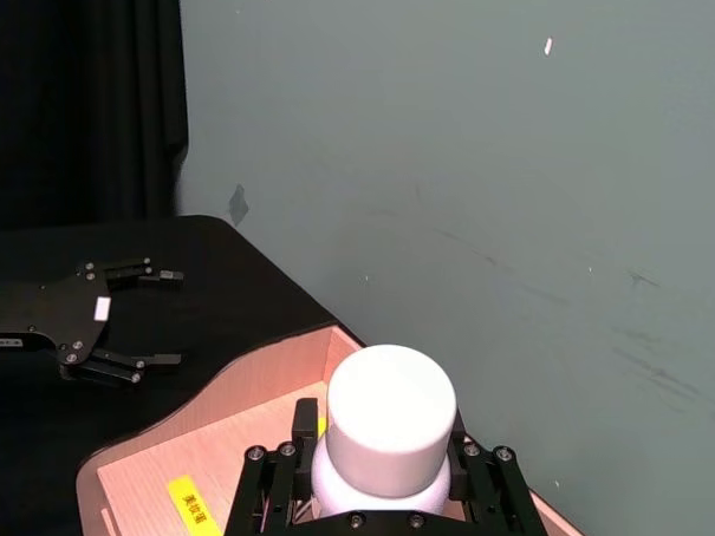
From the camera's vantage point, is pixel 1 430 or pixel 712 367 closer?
pixel 712 367

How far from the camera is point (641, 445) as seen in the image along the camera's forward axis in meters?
0.37

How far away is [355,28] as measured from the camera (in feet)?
1.69

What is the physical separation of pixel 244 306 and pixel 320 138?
0.24 metres

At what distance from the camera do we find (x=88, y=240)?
694mm

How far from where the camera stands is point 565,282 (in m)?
0.39

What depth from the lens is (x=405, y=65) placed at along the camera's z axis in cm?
46.9

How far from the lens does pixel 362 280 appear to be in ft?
1.93

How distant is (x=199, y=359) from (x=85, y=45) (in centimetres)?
63.7

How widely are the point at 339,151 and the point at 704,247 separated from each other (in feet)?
1.28

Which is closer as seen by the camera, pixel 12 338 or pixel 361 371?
pixel 361 371

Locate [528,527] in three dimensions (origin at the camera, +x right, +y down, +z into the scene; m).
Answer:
(0.041, 0.062, 0.111)

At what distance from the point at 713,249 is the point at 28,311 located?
0.46 m

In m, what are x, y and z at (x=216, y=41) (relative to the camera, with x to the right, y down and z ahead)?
(-0.229, -0.369, 0.752)

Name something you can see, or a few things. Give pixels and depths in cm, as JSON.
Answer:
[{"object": "cap", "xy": [388, 414], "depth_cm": 11.9}]

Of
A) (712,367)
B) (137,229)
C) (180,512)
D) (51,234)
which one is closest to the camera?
(180,512)

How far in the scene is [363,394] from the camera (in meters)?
0.12

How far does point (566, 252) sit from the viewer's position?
1.253 ft
